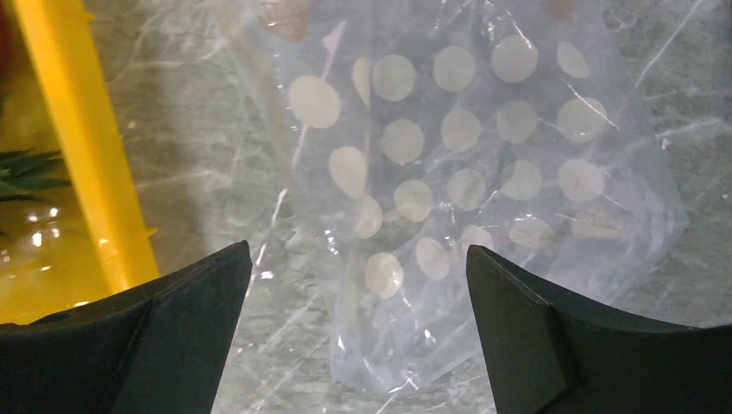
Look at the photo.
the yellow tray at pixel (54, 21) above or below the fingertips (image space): Above.
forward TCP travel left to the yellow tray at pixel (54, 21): 8.7cm.
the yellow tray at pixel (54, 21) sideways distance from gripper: Left 13.7cm.
